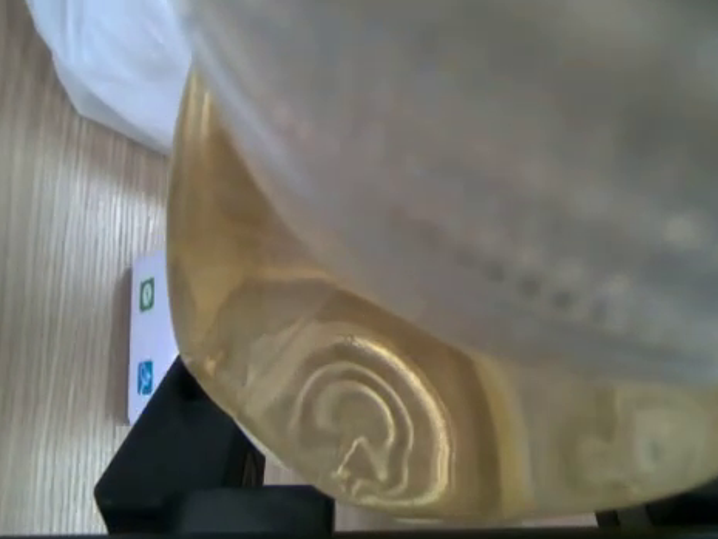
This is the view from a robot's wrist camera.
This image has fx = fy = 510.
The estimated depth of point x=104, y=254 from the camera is twenty-nine centimetres.
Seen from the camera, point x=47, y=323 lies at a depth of twenty-seven centimetres.
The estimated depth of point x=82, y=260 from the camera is twenty-nine centimetres.
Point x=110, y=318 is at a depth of twenty-nine centimetres.
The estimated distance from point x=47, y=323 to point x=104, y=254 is five centimetres.
